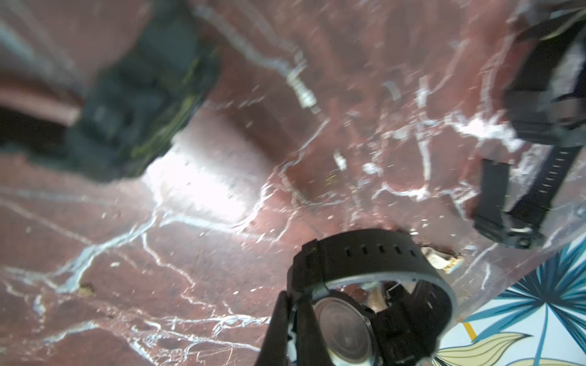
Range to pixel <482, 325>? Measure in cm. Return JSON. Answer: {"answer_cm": 53.7}
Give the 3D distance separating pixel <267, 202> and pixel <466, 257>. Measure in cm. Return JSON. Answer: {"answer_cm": 34.1}
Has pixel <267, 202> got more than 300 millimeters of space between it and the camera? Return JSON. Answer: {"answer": false}
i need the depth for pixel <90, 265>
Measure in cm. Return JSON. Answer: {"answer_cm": 12.4}
